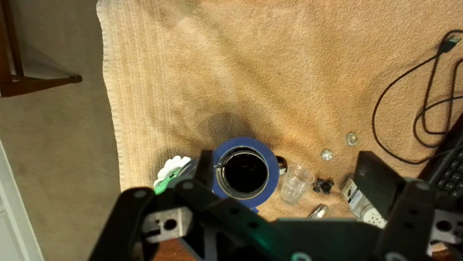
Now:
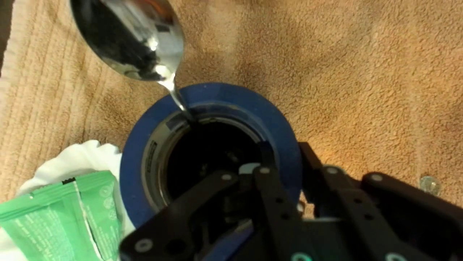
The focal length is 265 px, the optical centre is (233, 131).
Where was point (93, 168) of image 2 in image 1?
[179, 167]
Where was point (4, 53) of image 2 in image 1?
[112, 118]
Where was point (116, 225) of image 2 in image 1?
hidden
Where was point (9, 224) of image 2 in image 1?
hidden
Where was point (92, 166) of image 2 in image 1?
[179, 166]
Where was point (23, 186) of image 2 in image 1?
[155, 183]
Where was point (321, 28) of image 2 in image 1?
[279, 65]
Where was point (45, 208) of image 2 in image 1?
hidden
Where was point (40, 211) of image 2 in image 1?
hidden
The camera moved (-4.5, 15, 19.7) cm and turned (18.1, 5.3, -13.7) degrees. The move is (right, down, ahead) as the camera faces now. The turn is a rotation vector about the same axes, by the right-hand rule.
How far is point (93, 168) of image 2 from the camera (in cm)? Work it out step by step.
Same point in image 1: (179, 167)
Lens distortion: small
Corrected for the turn = (179, 167) rotated by (-18.1, -5.3, 13.7) degrees = (128, 241)
Shift in y = 241 - 168 = 73 px
Pixels from centre = 241 - 131 = 110 px
Depth = (focal length * move down - pixels from centre * move ahead) / shift = (265 * 15 - 110 * 19.7) / 73 = (3975 - 2167) / 73 = 1808 / 73 = 24.8 cm
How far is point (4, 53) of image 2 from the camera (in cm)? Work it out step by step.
Same point in image 1: (112, 118)
Lens distortion: small
Corrected for the turn = (112, 118) rotated by (-18.1, -5.3, 13.7) degrees = (75, 170)
Shift in y = 170 - 53 = 117 px
Pixels from centre = 170 - 131 = 39 px
Depth = (focal length * move down - pixels from centre * move ahead) / shift = (265 * 15 - 39 * 19.7) / 117 = (3975 - 768.3) / 117 = 3206.7 / 117 = 27.4 cm
